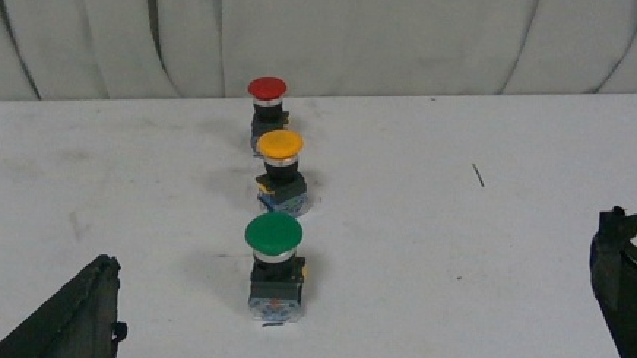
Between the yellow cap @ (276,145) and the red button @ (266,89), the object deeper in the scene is the red button.
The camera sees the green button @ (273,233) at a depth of 385 mm.
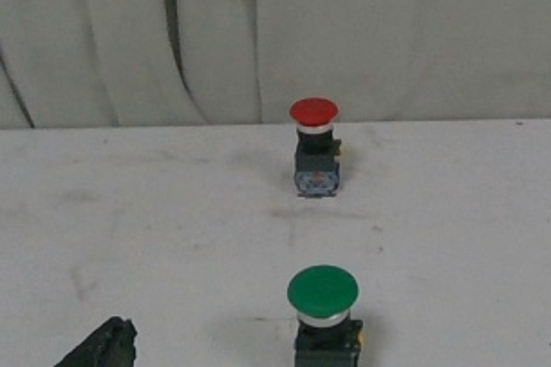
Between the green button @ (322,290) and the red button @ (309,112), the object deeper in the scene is the red button.
